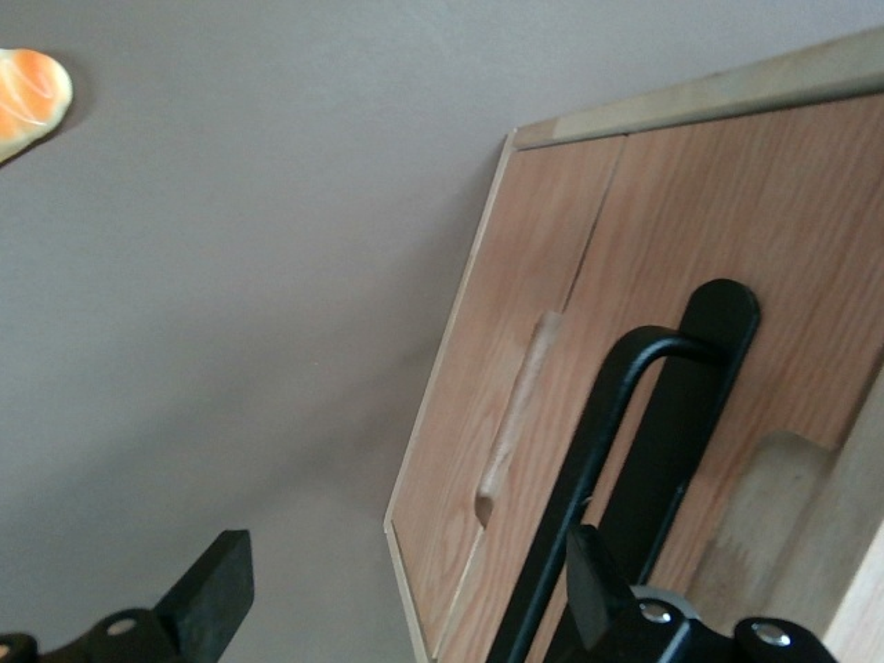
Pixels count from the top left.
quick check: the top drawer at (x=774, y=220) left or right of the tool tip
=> right
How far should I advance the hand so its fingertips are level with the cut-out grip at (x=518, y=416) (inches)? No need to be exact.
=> approx. 4 in
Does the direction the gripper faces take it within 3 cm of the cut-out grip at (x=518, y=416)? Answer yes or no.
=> no
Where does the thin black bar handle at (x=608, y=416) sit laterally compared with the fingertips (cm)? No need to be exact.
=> right: 6 cm
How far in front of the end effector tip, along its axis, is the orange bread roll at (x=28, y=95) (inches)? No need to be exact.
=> approx. 6 in
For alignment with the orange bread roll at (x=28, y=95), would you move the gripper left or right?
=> left
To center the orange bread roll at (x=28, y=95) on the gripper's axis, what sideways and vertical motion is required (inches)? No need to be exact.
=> left: 8 in, up: 6 in
